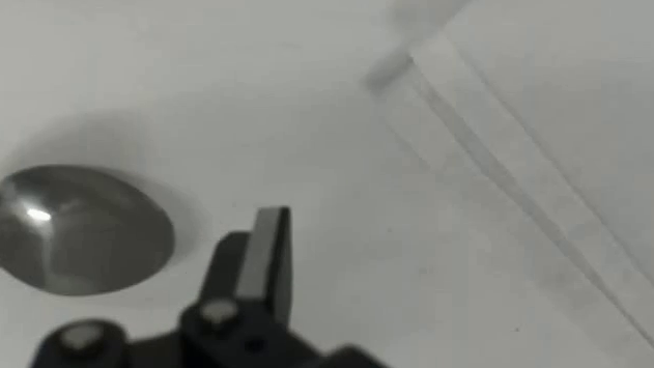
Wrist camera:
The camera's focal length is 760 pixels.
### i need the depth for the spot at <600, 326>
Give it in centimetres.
25.8 cm

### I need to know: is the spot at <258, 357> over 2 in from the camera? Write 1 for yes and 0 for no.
1

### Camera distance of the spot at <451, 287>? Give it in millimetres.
248 mm

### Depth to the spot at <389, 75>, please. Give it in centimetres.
21.9 cm

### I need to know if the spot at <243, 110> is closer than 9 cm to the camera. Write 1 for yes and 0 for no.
0

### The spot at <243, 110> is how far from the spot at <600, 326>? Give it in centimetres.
14.1 cm

